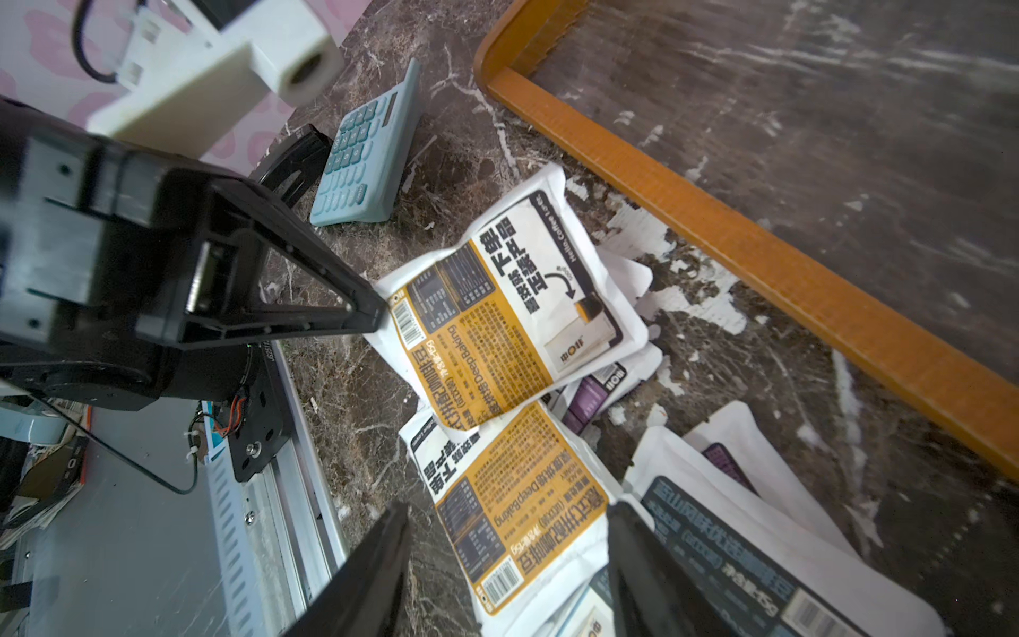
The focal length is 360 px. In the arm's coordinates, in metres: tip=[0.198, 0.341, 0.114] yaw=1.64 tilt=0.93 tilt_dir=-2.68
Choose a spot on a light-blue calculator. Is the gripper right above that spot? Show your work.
Light-blue calculator: at (367, 154)
Going straight down, the gripper lands at: (581, 503)
Gap right in the picture ≈ -0.173 m
Gap up in the picture ≈ 0.253 m
Picture right, in the arm's axes = (cos(yaw), sin(yaw)) = (cos(1.64), sin(1.64)) = (-0.069, 0.998)
Picture up, in the arm's axes = (-sin(yaw), cos(yaw)) = (-0.998, -0.069)
Move = gap right × picture right + gap up × picture up = -0.173 × (-0.069, 0.998) + 0.253 × (-0.998, -0.069) = (-0.241, -0.190) m
Target = tip + move = (0.198, 0.341) + (-0.241, -0.190) = (-0.043, 0.151) m
Length of the move = √((-0.241)² + (-0.190)²) = 0.307 m
Lined up (within 0.02 m)? 0.307 ≥ 0.02, so no
